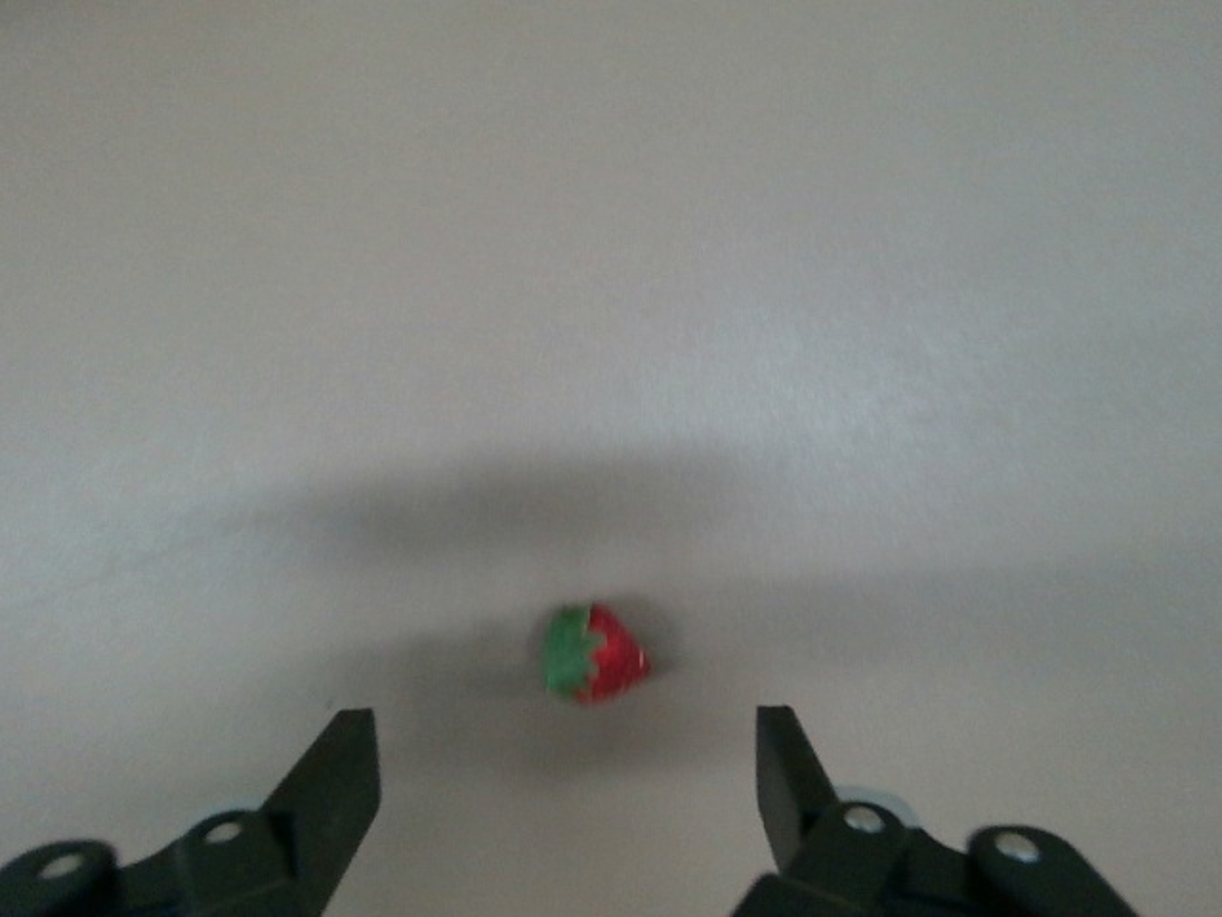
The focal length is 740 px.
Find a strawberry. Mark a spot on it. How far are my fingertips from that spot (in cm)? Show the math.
Where the fingertips would meet: at (567, 730), depth ≈ 16.4 cm
Strawberry: at (594, 656), depth ≈ 24.9 cm
Ahead = object depth − fingertip depth = 24.9 − 16.4 = 8.5 cm
Right of the fingertips ≈ 0.4 cm
Down from the fingertips ≈ 0.6 cm
Distance = √(ahead² + right² + down²) = √(8.5² + 0.4² + 0.6²) = 8.5 cm
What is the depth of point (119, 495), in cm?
27.6
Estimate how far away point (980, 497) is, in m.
0.256
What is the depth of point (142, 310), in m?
0.275
